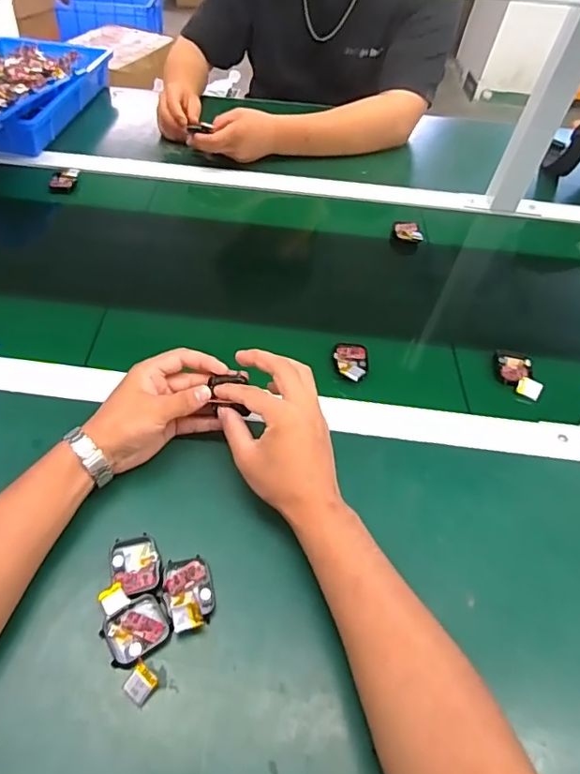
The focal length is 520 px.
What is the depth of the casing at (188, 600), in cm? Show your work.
Opposite edges: (188, 559), (188, 631)
Physical size ≈ 5.7 cm
Size in pixels = 631 - 559 = 72 px
Distance from the camera = focal length * physical size / size in pixels = 520 * 5.7 / 72 = 41.2 cm
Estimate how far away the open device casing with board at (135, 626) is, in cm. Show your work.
Opposite edges: (109, 650), (165, 609)
Physical size ≈ 5.2 cm
Size in pixels = sqrt((165 - 109)^2 + (650 - 609)^2) = 69 px
Distance from the camera = focal length * physical size / size in pixels = 520 * 5.2 / 69 = 39.2 cm
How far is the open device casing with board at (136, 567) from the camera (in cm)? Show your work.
Opposite edges: (135, 537), (135, 597)
Physical size ≈ 4.8 cm
Size in pixels = 597 - 537 = 60 px
Distance from the camera = focal length * physical size / size in pixels = 520 * 4.8 / 60 = 41.6 cm
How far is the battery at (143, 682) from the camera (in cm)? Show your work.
Opposite edges: (152, 670), (129, 698)
Physical size ≈ 2.5 cm
Size in pixels = sqrt((152 - 129)^2 + (698 - 670)^2) = 36 px
Distance from the camera = focal length * physical size / size in pixels = 520 * 2.5 / 36 = 36.1 cm
